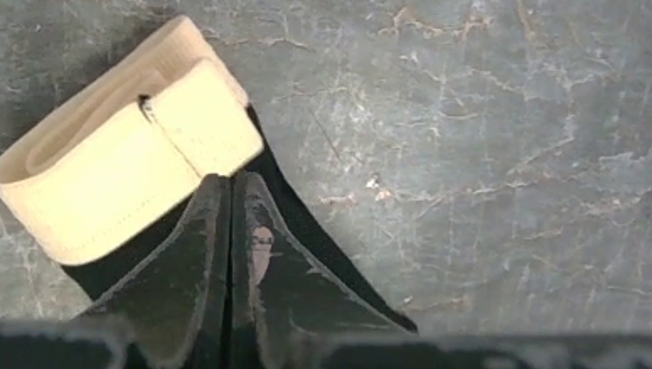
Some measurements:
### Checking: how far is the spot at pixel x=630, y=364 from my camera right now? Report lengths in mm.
35 millimetres.

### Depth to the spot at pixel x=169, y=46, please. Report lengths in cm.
20.1 centimetres.

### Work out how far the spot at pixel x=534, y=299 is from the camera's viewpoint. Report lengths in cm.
34.0 centimetres.

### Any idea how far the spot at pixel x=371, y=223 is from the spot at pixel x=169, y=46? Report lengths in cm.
11.4 centimetres.

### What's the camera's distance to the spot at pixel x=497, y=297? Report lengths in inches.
12.9 inches.

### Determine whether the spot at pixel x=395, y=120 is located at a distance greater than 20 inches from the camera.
No.

